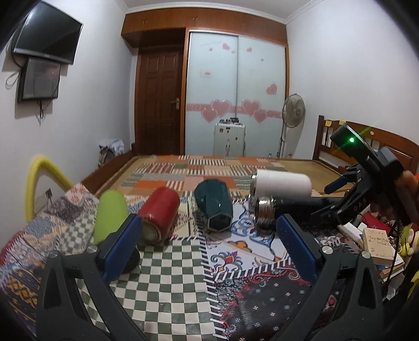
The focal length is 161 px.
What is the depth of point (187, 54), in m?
1.758
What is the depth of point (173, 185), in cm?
86.6
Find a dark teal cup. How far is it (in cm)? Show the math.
Location: (215, 206)
Endpoints: (199, 210), (231, 201)
Size in the image = √((231 − 199)² + (210 − 201)²) = 33 px
Actual size ≈ 5.7 cm
Distance from the camera = focal length × actual size / size in the image = 161 × 5.7 / 33 = 27.8 cm
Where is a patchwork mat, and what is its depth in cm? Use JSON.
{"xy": [209, 170], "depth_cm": 109.5}
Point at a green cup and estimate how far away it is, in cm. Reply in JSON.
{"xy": [110, 214], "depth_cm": 20.0}
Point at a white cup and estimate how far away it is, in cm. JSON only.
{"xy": [282, 184], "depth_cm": 30.6}
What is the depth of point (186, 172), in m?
1.054
